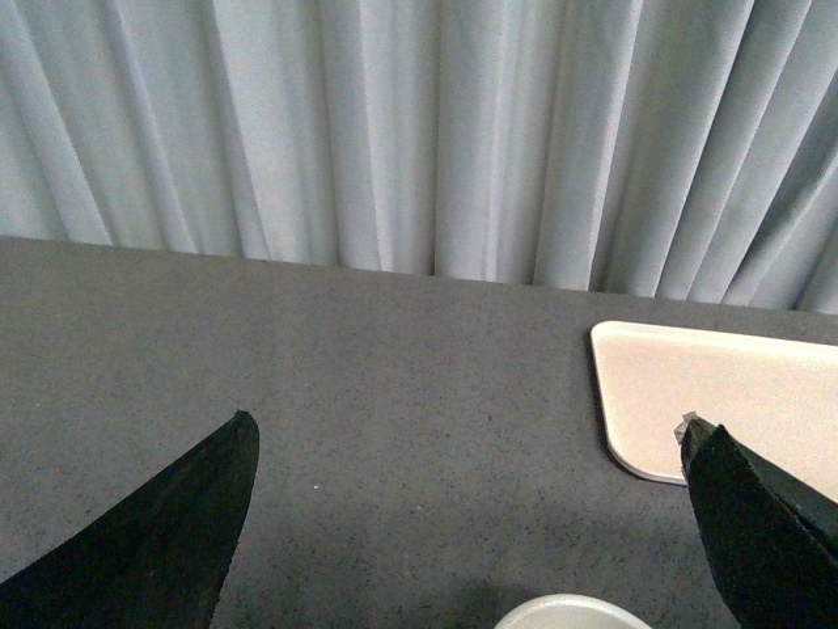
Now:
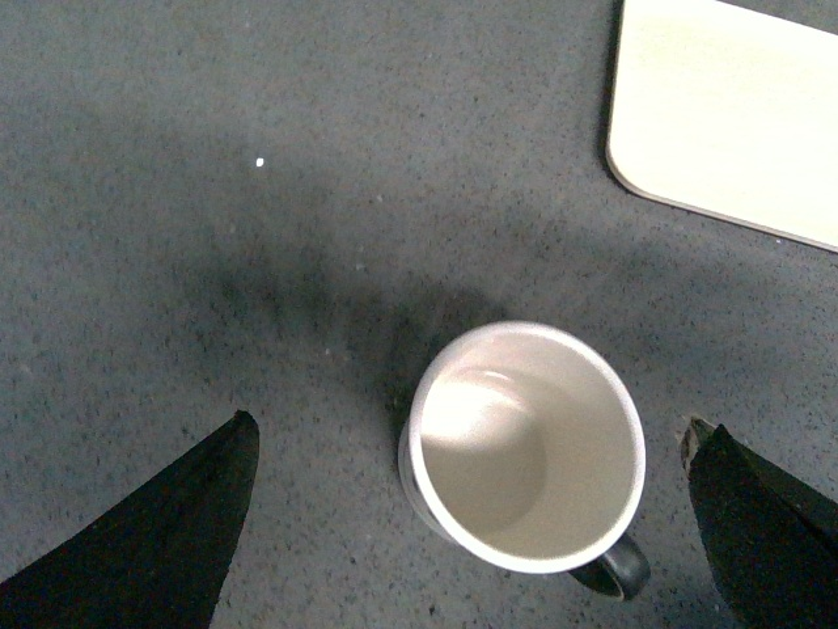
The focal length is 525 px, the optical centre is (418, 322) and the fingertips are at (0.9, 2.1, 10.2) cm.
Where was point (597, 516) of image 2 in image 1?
out of view
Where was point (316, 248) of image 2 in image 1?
[366, 558]
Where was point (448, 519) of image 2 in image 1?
out of view
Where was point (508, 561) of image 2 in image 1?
out of view
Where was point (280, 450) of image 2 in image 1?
out of view
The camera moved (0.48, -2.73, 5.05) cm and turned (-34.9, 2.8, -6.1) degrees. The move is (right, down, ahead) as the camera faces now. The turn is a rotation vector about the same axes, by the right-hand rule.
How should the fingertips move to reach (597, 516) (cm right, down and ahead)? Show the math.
Match in image 1: out of view, so can't triangulate
Estimated depth ~ 20.1 cm
Right of the camera = (x - centre x) * depth / focal length = (597 - 418) * 20.1 / 525 = 6.9 cm
Down from the camera = (y - centre y) * depth / focal length = (516 - 322) * 20.1 / 525 = 7.4 cm
From the fingertips = (right, down, depth) - fingertips = (6.9, 7.4, 20.1) - (0.9, 2.1, 10.2) = (6.0, 5.3, 9.9) cm
Between the fingers? no
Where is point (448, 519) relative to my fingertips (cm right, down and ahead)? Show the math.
Match in image 1: out of view, so can't triangulate
Estimated depth ~ 17.4 cm
Right of the camera = (x - centre x) * depth / focal length = (448 - 418) * 17.4 / 525 = 1.0 cm
Down from the camera = (y - centre y) * depth / focal length = (519 - 322) * 17.4 / 525 = 6.5 cm
From the fingertips = (right, down, depth) - fingertips = (1.0, 6.5, 17.4) - (0.9, 2.1, 10.2) = (0.1, 4.4, 7.2) cm
Between the fingers? no
